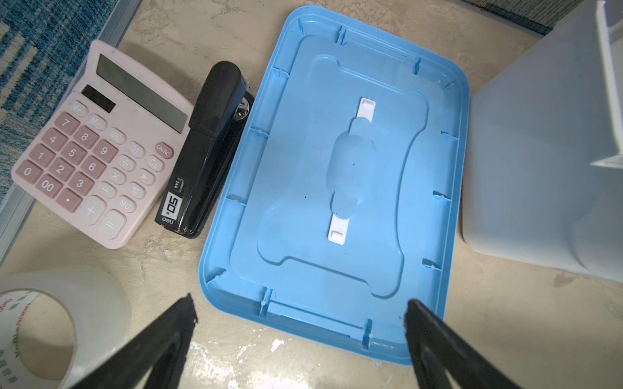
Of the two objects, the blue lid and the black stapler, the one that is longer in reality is the blue lid.
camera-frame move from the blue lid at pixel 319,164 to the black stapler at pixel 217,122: 9.1 cm left, 2.7 cm up and 5.8 cm back
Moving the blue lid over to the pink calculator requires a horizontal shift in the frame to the left.
